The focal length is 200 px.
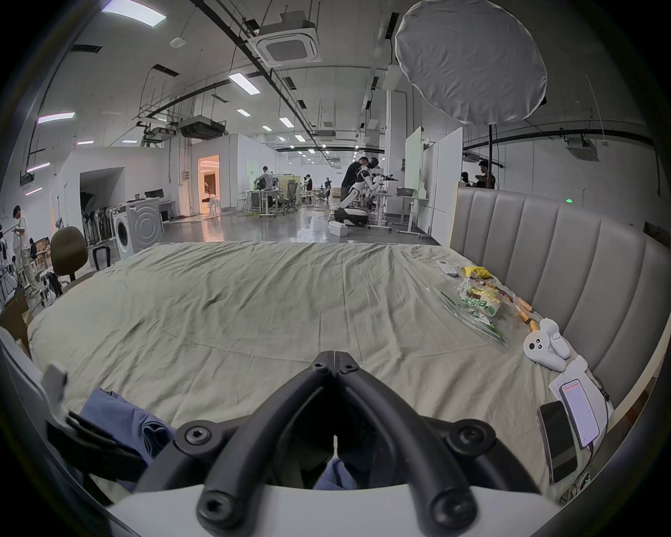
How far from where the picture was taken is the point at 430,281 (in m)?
0.614

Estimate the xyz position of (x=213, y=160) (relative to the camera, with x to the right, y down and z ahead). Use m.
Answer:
(-4.560, -4.035, 5.755)

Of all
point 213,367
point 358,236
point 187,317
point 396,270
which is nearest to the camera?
point 213,367

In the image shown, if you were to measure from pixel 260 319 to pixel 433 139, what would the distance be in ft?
24.698

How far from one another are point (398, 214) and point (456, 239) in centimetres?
458.7

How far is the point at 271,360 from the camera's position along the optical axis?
0.313m

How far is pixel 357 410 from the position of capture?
68 millimetres

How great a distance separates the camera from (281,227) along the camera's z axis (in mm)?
4093

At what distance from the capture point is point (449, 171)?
92.79 inches

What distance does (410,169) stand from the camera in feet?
12.256

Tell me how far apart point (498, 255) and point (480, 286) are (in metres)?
0.300

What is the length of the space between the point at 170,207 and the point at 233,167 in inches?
106.73

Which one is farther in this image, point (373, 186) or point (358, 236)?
point (373, 186)

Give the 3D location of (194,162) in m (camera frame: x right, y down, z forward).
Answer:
(-5.333, -4.007, 5.555)

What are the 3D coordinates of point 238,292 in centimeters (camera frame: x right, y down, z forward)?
(-27.5, 6.7, 51.8)

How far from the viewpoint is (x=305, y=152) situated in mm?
6524

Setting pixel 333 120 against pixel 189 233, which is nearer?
pixel 189 233

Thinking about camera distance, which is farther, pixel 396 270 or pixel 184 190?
pixel 184 190

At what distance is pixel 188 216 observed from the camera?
18.732 feet

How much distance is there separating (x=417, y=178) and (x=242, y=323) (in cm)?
389.7

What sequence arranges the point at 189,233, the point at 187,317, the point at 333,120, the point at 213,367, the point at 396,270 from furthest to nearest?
the point at 333,120 → the point at 189,233 → the point at 396,270 → the point at 187,317 → the point at 213,367

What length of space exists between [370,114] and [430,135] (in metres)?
2.230

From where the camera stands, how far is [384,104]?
16.570 ft
